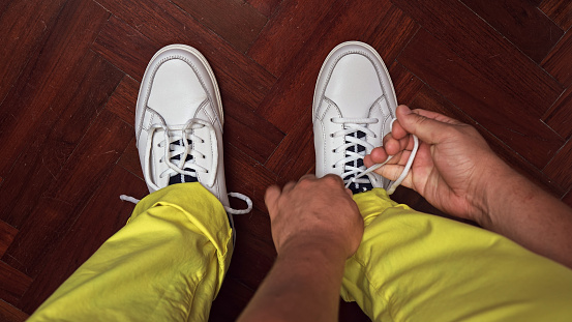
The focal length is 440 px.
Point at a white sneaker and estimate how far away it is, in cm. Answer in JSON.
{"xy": [181, 123], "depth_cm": 57.5}
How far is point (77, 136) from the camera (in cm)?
58.8
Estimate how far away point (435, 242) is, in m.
0.383
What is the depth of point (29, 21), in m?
0.568
